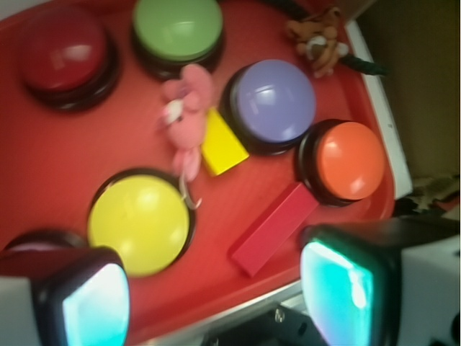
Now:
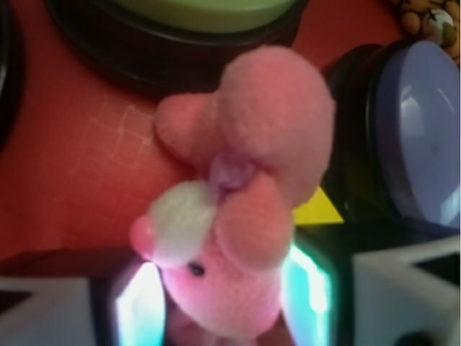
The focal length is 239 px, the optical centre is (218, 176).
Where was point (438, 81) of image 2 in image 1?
[274, 74]
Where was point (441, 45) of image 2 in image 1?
[312, 59]
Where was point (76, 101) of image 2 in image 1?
[137, 76]
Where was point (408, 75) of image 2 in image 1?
[254, 71]
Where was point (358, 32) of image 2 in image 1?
[265, 55]
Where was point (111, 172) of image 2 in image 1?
[146, 100]
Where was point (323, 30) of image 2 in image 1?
[243, 54]
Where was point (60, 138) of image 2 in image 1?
[130, 87]
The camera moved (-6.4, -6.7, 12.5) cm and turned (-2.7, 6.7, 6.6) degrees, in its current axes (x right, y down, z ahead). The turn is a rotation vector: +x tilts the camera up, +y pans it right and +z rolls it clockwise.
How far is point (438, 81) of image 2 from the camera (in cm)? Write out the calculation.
Same point in image 1: (274, 74)
Lens distortion: too large to triangulate
Estimated depth ≈ 7.4 cm
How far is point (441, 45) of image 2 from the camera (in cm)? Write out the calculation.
Same point in image 1: (312, 59)
Lens distortion: too large to triangulate
Estimated depth ≈ 10.5 cm
